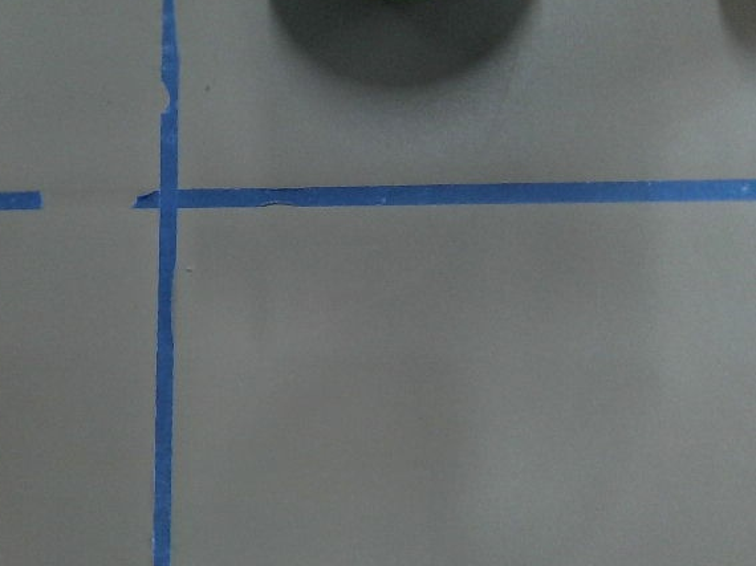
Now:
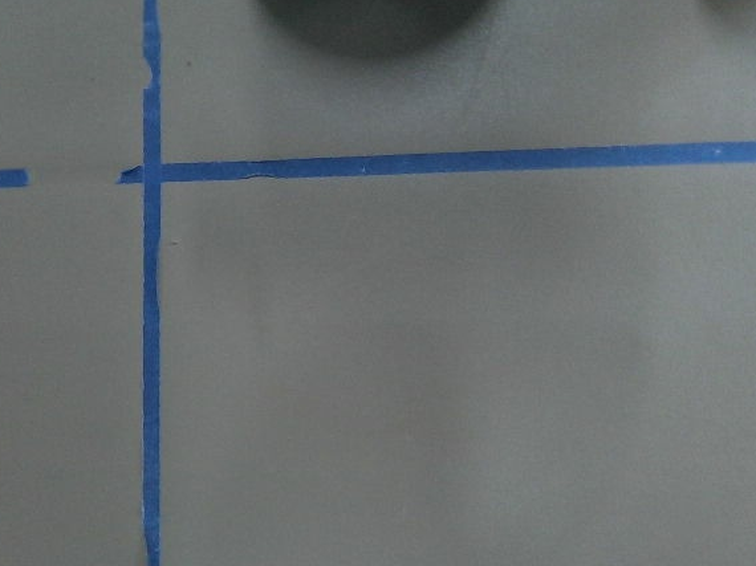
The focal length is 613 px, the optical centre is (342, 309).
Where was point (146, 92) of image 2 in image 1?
[164, 116]
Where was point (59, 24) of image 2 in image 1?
[76, 46]
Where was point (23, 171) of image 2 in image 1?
[37, 193]
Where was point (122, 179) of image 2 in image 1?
[138, 204]
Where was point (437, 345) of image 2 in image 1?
[455, 379]
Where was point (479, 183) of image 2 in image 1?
[501, 215]
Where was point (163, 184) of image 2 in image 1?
[180, 210]
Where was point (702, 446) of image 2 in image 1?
[724, 487]
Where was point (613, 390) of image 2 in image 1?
[635, 428]
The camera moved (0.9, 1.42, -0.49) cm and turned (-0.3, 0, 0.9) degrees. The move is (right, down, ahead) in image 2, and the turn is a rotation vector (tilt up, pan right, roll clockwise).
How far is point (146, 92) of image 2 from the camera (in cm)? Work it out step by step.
Same point in image 1: (164, 116)
Lens distortion: small
Corrected for the turn = (164, 116) rotated by (0.3, 0, -0.9) degrees = (161, 115)
Disparity in y = 115 - 92 = 23 px
Pixels from centre = 115 - 309 = -194 px
Depth = (focal length * move down - pixels from centre * move ahead) / disparity = (613 * 1.42 - (-194) * (-0.49)) / 23 = (870.46 - 95.06) / 23 = 775.4 / 23 = 33.7 cm
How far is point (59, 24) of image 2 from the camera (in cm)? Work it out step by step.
Same point in image 1: (76, 46)
Lens distortion: small
Corrected for the turn = (76, 46) rotated by (0.3, 0, -0.9) degrees = (71, 46)
Disparity in y = 46 - 24 = 22 px
Pixels from centre = 46 - 309 = -263 px
Depth = (focal length * move down - pixels from centre * move ahead) / disparity = (613 * 1.42 - (-263) * (-0.49)) / 22 = (870.46 - 128.87) / 22 = 741.59 / 22 = 33.7 cm
